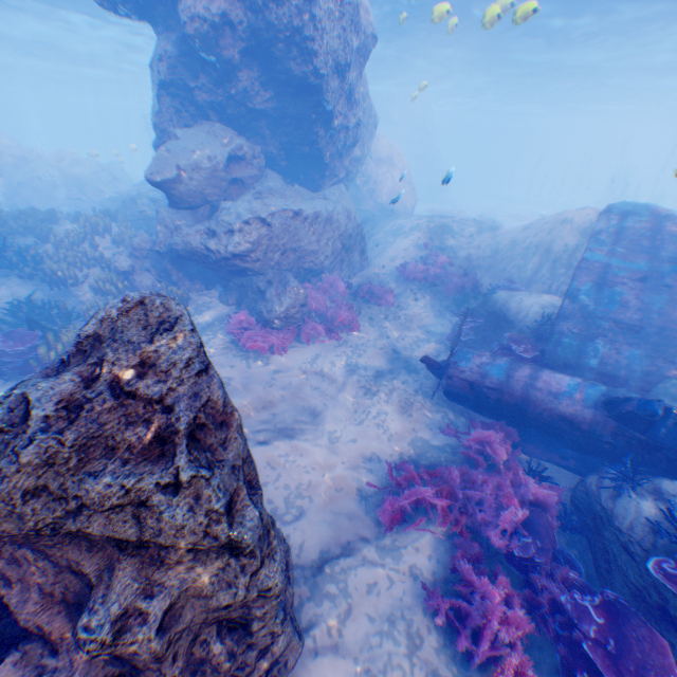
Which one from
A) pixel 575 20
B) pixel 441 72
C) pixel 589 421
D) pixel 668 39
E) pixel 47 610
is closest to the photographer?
pixel 47 610

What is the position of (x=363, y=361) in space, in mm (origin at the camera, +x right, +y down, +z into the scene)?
(737, 674, 10039)

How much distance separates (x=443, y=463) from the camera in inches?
266

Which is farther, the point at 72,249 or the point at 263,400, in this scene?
the point at 72,249

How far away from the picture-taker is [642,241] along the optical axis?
28.9ft

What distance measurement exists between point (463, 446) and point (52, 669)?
692 cm

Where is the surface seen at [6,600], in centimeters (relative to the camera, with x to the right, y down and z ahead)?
(-248, 195, 253)

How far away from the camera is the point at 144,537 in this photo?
7.66 ft

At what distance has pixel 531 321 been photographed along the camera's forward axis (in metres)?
9.89

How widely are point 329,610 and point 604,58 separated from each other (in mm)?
40195

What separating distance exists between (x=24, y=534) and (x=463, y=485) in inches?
245

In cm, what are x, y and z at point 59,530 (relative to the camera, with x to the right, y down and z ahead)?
(-182, 125, 221)

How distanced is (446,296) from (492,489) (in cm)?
874

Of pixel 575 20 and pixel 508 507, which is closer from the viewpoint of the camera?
pixel 508 507

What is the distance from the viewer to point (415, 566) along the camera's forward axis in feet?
17.2

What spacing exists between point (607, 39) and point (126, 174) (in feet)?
128

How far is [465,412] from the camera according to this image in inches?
332

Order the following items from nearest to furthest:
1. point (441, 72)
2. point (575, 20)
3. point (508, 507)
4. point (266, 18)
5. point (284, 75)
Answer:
point (508, 507)
point (266, 18)
point (284, 75)
point (575, 20)
point (441, 72)

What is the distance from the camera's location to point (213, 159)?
1040 centimetres

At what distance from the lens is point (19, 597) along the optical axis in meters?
2.52

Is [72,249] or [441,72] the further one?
[441,72]

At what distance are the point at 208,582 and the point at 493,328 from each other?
10.7 m

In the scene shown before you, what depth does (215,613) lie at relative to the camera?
8.80 feet
